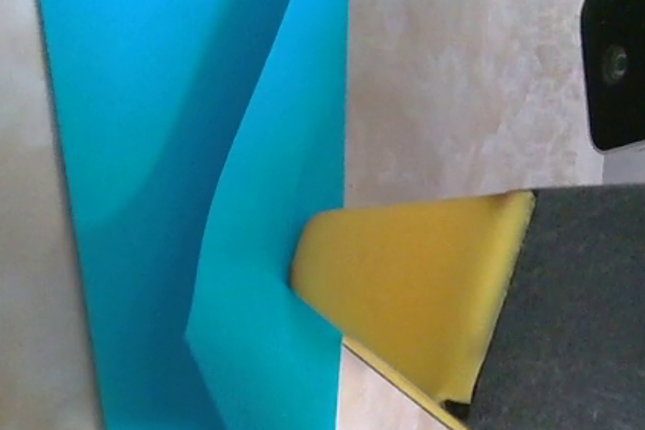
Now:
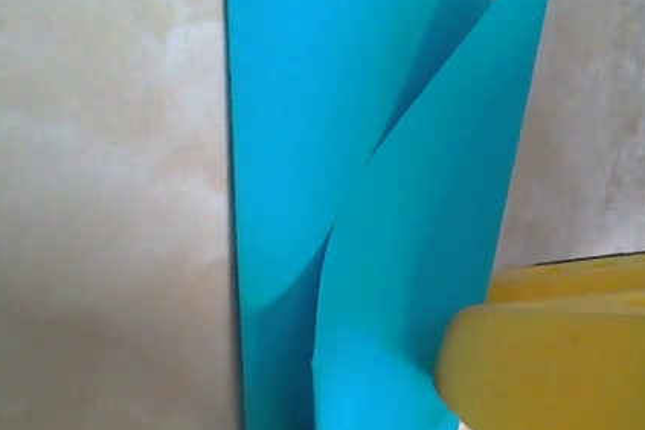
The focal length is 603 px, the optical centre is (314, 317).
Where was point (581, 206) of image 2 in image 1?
[442, 183]
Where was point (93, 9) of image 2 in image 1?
out of view
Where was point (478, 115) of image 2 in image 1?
[309, 63]
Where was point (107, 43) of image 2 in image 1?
out of view
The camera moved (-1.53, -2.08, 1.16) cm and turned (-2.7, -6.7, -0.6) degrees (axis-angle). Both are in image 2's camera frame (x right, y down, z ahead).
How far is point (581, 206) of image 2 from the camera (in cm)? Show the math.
In image 1: (442, 183)
Lens distortion: small
Corrected for the turn = (442, 183) rotated by (2.7, 6.7, 0.6) degrees = (522, 150)
Parallax in x = 522 - 581 = -59 px
Pixels from centre = 522 - 314 = 208 px
Depth = (focal length * move right - pixels from centre * move ahead) / parallax = (603 * (-1.53) - 208 * 1.16) / (-59) = (-922.59 - 241.28) / (-59) = -1163.87 / (-59) = 19.7 cm
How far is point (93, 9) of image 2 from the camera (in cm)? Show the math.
In image 1: out of view, so can't triangulate
Depth ≈ 6.0 cm
